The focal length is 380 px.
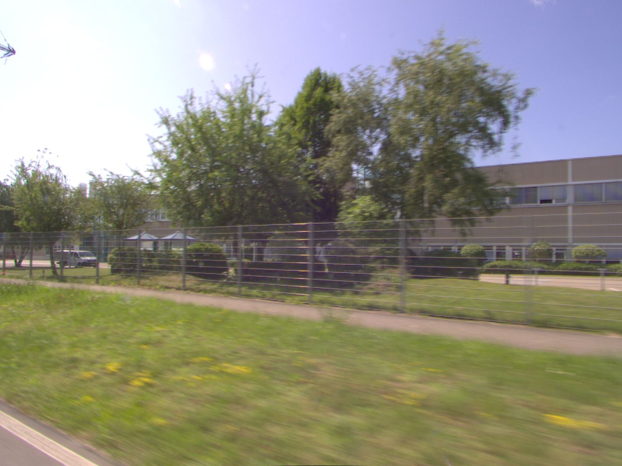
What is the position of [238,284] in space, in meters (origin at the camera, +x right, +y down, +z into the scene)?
(-2.45, 1.67, 12.91)

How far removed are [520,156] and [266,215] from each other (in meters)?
8.82

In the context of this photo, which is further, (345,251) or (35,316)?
(345,251)

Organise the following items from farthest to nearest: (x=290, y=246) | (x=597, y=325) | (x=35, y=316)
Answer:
(x=290, y=246)
(x=35, y=316)
(x=597, y=325)

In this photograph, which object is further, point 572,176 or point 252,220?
point 572,176

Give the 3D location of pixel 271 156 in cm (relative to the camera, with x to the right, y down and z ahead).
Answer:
(-133, -251, 1315)

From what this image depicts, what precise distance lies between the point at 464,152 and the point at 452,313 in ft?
19.5

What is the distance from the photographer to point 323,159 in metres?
15.9

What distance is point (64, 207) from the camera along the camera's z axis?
20607 millimetres

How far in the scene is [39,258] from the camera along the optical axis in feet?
57.5

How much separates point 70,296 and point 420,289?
29.9 ft

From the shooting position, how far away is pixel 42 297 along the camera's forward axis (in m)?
10.4

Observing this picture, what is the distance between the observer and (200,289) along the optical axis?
40.5 feet

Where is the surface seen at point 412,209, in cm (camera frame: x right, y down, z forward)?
(336, -74, 1255)

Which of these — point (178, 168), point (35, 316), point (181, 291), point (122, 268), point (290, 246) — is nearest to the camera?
point (35, 316)

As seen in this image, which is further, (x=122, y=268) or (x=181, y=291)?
(x=122, y=268)

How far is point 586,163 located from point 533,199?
6912 millimetres

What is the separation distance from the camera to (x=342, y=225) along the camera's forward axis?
44.1 ft

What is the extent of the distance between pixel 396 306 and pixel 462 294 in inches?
80.0

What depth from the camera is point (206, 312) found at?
26.3ft

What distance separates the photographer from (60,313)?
26.8 feet

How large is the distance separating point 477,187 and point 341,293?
5.24m

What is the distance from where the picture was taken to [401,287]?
10517 mm
